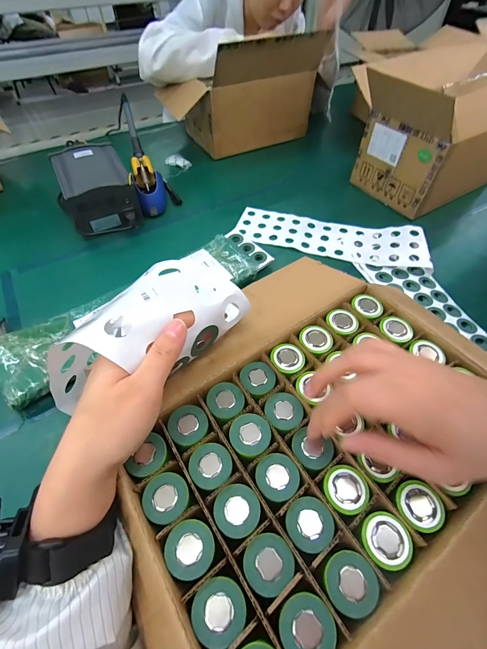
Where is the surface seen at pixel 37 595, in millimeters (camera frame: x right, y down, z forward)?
(-126, 165, 189)

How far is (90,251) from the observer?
626mm

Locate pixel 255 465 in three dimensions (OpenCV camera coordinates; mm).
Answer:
(9, 108, 238)

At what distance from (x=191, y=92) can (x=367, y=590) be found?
0.908 meters

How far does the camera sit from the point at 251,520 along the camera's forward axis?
218mm

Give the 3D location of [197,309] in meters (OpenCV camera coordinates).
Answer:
(-0.036, -0.012, 0.242)

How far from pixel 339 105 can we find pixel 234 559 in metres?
1.110

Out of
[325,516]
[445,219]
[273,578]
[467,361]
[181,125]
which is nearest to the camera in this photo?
[273,578]

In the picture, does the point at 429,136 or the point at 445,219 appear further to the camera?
the point at 445,219

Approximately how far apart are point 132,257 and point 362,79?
0.567 metres

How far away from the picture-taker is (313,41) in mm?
690

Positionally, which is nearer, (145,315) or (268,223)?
(145,315)

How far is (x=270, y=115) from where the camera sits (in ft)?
2.577

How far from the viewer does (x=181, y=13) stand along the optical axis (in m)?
0.722

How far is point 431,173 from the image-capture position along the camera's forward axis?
0.594 m

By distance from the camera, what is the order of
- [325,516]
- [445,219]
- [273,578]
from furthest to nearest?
[445,219], [325,516], [273,578]

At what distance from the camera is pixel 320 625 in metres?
0.183

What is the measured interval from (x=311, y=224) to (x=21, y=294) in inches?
22.52

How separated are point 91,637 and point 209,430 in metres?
0.136

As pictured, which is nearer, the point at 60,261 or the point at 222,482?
the point at 222,482

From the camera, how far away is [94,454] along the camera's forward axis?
189 mm

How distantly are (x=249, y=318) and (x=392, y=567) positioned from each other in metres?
0.224

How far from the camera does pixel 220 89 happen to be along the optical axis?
2.273 feet
